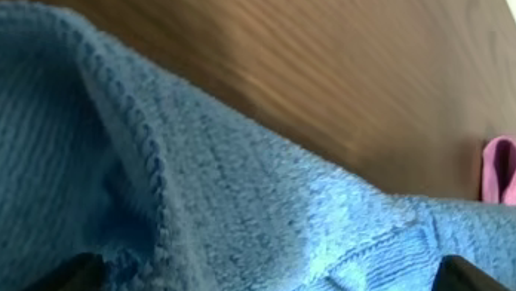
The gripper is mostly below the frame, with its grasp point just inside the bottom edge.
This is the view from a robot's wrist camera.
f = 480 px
how about the cloth at (x=36, y=152), up or down from the tool axis in the gripper cam?
=> up
From the jaws, how far left or right is the cloth at (x=36, y=152)?
=> 0.044 m left
What's the along-axis gap between the gripper tips and the cloth at (x=36, y=152)?
=> 0.010 m
